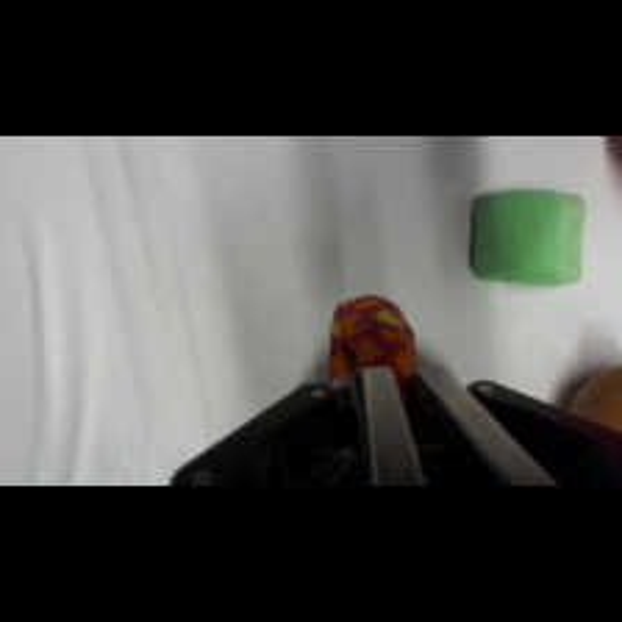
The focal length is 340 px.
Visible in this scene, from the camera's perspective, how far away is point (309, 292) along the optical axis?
1.097ft

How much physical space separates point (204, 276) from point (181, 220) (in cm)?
5.7

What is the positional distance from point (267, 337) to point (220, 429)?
110mm

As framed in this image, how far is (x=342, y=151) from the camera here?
318mm

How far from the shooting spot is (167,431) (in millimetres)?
352

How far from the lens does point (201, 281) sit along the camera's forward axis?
1.093ft

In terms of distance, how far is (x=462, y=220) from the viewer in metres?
0.326

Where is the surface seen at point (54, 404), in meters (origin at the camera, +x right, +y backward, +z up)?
(-0.268, -0.348, -0.092)

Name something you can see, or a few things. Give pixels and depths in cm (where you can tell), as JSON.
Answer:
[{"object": "red ball", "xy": [370, 337]}, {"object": "green block", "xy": [526, 237], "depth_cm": 29.2}]

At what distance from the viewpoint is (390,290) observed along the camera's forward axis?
0.334 meters

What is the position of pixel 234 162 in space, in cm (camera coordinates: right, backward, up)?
(-7.4, -32.0, 14.6)

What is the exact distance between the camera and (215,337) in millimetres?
340

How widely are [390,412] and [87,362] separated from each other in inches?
13.97

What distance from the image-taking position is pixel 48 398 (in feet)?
1.141

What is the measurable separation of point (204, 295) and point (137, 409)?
14.0 cm

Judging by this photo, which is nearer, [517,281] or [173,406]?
[517,281]

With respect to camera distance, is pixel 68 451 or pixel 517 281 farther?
pixel 68 451
